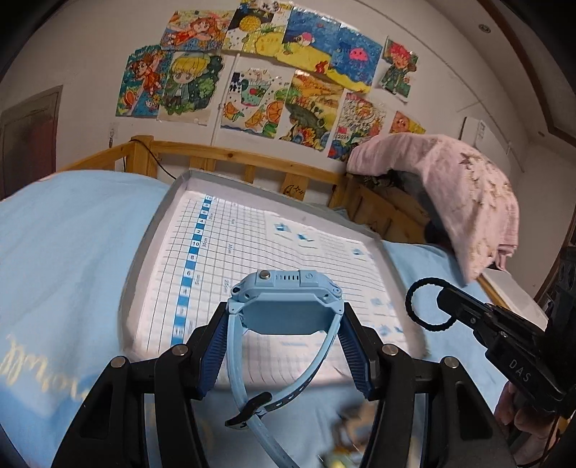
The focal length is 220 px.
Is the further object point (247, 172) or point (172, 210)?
point (247, 172)

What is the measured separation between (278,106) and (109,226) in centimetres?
94.6

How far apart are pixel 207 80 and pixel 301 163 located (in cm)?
61.9

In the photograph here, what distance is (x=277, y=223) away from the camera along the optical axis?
1.047 ft

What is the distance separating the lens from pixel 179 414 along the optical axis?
4.5cm

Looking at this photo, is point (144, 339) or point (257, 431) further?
point (144, 339)

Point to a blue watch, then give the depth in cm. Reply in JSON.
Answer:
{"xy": [284, 299], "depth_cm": 9.6}

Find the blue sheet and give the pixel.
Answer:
(71,234)

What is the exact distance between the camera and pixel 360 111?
0.924 m

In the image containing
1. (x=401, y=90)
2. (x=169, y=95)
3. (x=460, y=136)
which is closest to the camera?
(x=169, y=95)

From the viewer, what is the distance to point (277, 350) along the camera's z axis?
0.200 m

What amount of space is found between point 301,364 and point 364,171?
0.898 meters

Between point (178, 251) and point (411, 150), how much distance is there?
74.8cm

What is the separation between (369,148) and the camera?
0.880m

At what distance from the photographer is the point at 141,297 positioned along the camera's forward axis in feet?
0.533

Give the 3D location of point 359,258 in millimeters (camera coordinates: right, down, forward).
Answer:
(125, 12, 360)

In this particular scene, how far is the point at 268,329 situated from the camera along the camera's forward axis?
0.109 meters

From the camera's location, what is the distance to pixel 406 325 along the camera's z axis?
0.292m

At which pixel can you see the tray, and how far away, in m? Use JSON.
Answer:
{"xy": [158, 230], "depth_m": 0.204}

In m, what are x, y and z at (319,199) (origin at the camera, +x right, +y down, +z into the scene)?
(0.181, -0.274, 1.149)
